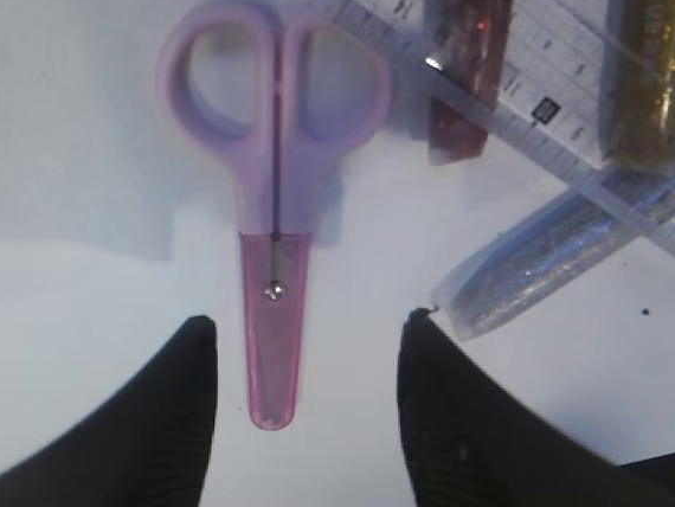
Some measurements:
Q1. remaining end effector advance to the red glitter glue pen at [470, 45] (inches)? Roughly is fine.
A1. That'd be 1 inch.

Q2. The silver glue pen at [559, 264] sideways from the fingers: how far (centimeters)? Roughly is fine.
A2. For the silver glue pen at [559, 264]: 6 centimeters to the right.

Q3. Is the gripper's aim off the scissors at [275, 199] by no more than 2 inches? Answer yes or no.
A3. yes

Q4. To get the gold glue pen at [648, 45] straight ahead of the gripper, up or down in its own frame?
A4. In the end effector's frame, pointing straight at the gold glue pen at [648, 45] requires the gripper to move up.

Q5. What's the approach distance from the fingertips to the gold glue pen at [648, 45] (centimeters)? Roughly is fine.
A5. That'd be 3 centimeters.

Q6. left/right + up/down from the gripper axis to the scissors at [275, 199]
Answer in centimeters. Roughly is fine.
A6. The in-plane displacement from the gripper axis to the scissors at [275, 199] amounts to 1 centimeter to the left and 2 centimeters up.

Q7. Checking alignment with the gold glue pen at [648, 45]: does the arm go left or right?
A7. Right, no doubt.

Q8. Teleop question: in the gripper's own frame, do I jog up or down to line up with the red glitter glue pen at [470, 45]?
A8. To aim directly at the red glitter glue pen at [470, 45], the end effector must shift, in its own frame, up.

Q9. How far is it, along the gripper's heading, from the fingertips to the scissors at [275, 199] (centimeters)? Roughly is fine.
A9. Looks like 3 centimeters.

